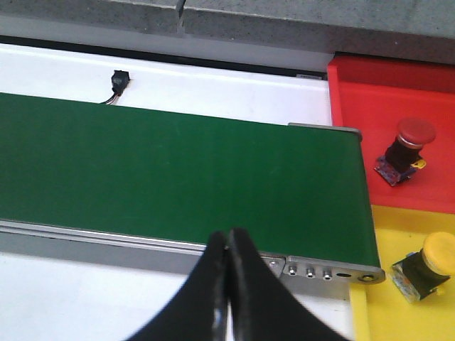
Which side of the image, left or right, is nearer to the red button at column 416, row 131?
Right.
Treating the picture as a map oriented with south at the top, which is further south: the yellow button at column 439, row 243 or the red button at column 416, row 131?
The red button.
